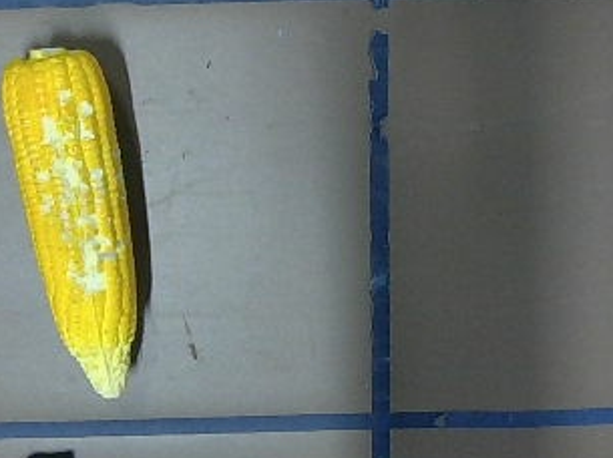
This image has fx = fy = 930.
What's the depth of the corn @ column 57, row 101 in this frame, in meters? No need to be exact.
Maybe 0.45 m.
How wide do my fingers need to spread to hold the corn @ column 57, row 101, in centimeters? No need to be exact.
Somewhere near 5 cm.
